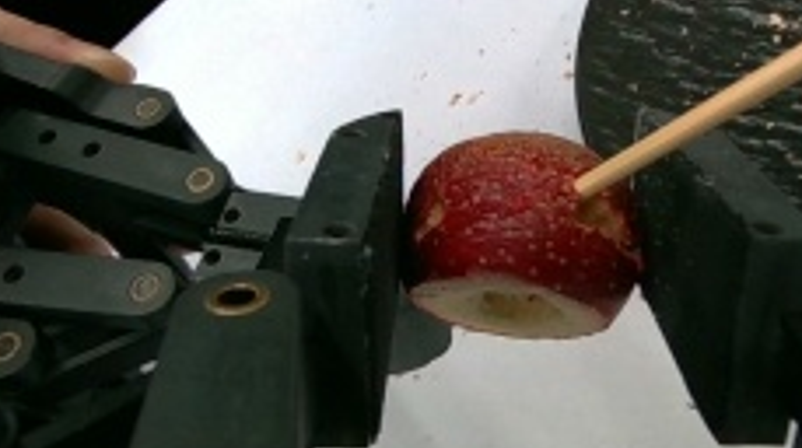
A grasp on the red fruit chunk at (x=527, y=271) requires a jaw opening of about 27 mm.
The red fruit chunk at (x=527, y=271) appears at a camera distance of 95 mm.
